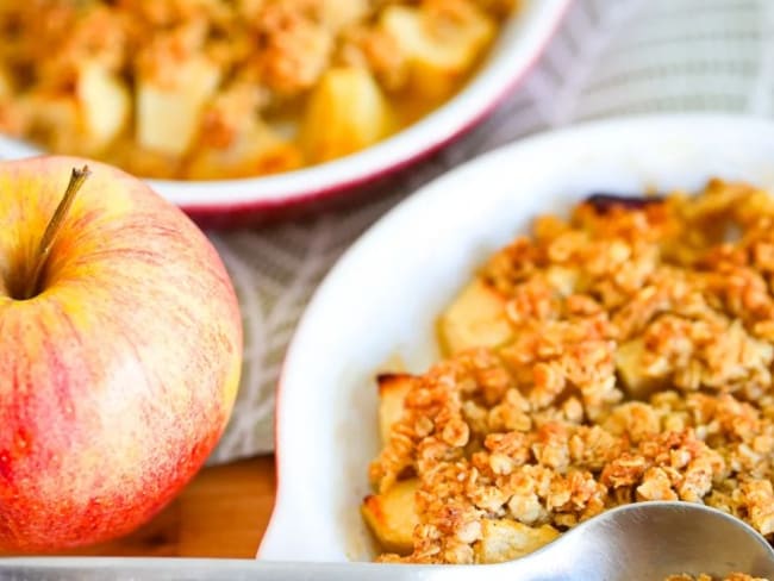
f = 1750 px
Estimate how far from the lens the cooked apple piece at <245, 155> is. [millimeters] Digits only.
412
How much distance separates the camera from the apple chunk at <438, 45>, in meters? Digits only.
0.426
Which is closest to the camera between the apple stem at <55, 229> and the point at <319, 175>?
apple stem at <55, 229>
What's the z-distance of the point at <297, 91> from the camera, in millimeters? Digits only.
414
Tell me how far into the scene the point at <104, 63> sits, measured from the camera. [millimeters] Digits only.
415
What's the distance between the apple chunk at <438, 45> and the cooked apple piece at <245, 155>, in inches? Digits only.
2.2
